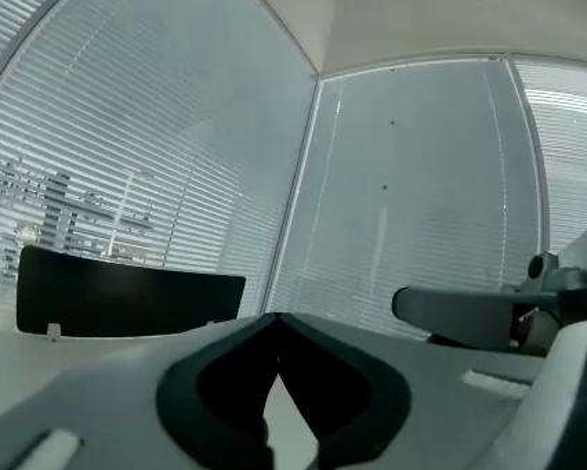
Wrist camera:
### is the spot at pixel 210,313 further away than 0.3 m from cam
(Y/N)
Y.

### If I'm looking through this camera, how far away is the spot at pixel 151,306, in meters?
About 0.550 m.

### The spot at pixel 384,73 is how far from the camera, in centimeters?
About 91.0 cm from the camera.

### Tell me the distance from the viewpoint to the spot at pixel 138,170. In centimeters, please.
It's 46.4 cm away.

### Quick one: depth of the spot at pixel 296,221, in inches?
41.7 in.

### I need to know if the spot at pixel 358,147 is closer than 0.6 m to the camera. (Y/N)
N.

